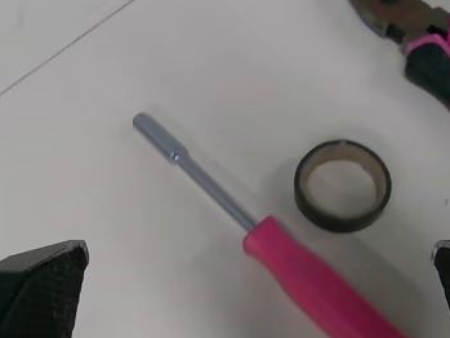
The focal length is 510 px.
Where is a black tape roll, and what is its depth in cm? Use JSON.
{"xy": [337, 149], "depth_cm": 23.3}
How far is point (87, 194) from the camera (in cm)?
24.8
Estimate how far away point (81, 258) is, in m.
0.102
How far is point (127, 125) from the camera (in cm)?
26.2
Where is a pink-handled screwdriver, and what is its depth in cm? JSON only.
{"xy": [316, 289], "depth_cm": 19.7}
